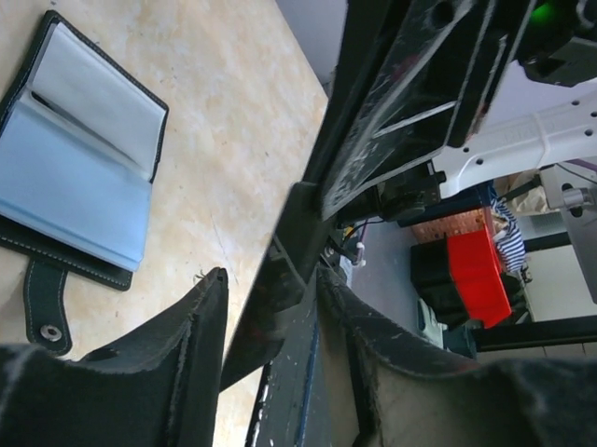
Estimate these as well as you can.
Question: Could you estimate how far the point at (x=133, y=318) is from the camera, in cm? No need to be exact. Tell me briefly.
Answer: Along the camera's viewing axis, the point at (x=133, y=318) is 25 centimeters out.

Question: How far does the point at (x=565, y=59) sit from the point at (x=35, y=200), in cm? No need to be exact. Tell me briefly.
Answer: The 3D distance between the point at (x=35, y=200) and the point at (x=565, y=59) comes to 31 centimeters.

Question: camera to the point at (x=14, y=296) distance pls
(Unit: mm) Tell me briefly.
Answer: The range from the camera to the point at (x=14, y=296) is 190 millimeters.

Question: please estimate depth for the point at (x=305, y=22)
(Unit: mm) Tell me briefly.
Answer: The z-distance from the camera to the point at (x=305, y=22) is 684 millimeters.

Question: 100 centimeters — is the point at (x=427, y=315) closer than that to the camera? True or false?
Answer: true

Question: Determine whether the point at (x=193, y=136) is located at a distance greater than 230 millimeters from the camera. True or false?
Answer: true

